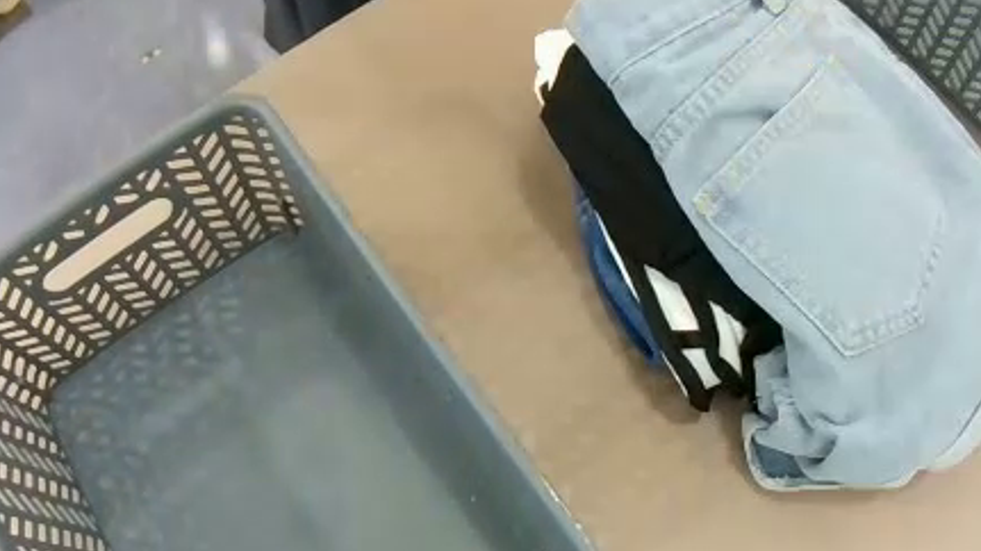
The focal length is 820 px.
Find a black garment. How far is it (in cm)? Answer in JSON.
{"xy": [615, 169], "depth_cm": 40.5}
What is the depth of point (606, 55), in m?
0.364
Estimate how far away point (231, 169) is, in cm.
43.1
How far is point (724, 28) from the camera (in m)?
0.363
